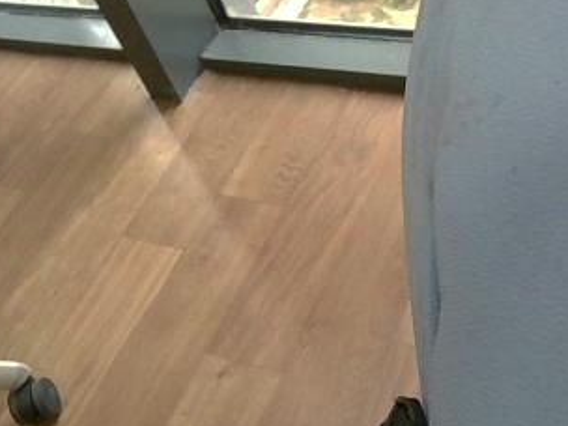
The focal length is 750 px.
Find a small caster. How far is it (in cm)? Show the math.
Location: (34, 404)
Endpoints: (27, 380), (41, 423)
Apparent span = √((41 - 27)² + (423 - 380)²) = 45 px
Physical span ≈ 5.2 cm
Depth = focal length × physical span / apparent span = 750 × 5.2 / 45 = 86.7 cm
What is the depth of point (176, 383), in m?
0.850
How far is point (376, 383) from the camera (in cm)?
79.0
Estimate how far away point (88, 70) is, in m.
1.313
